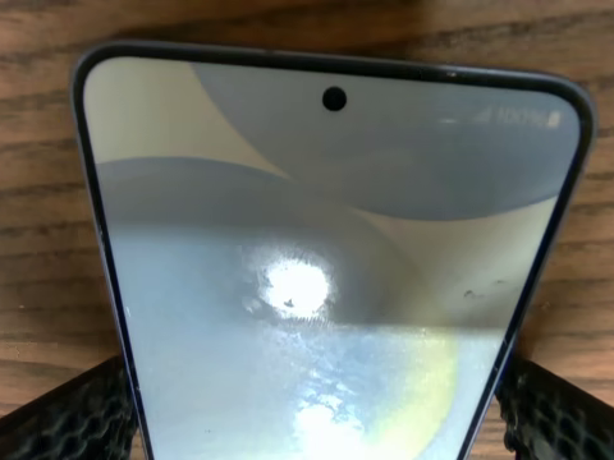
the point at [435, 349] z-depth (millimeters) = 85
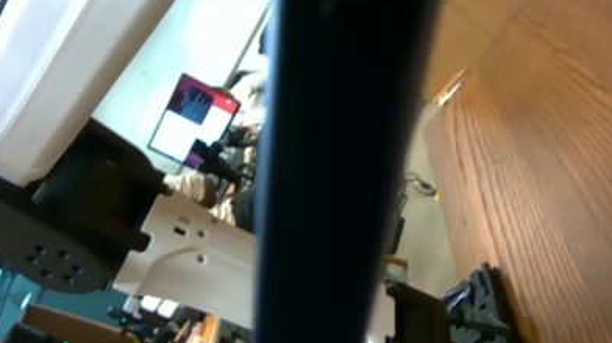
the point at [481, 14] z-depth (millimeters) = 830
